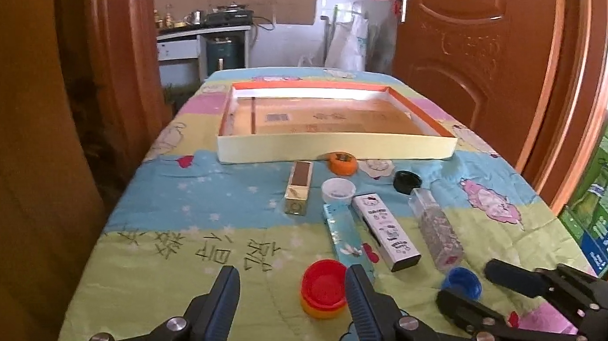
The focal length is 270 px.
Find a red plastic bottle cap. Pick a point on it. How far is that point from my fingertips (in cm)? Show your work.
Where the fingertips would meet: at (292, 272), depth ≈ 13.1 cm
Red plastic bottle cap: at (323, 278), depth ≈ 15.7 cm
Forward = object depth - fingertip depth = 15.7 - 13.1 = 2.6 cm
Right of the fingertips ≈ 1.9 cm
Down from the fingertips ≈ 1.1 cm
Distance = √(forward² + right² + down²) = √(2.6² + 1.9² + 1.1²) = 3.4 cm
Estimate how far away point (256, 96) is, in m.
0.457
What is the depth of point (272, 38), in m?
1.915
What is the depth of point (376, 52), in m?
1.626
